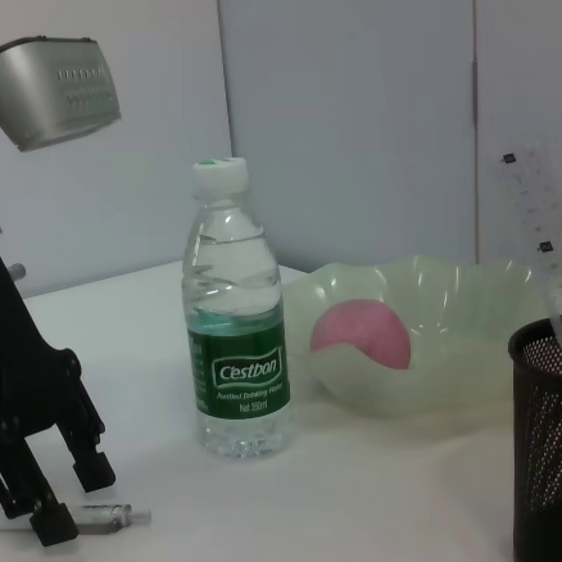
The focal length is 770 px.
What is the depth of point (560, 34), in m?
0.524
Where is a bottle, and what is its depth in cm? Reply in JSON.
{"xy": [234, 306], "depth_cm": 44.1}
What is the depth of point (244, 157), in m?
0.938
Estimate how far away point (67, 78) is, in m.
0.343
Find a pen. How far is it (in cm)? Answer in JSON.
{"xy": [94, 520], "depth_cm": 42.6}
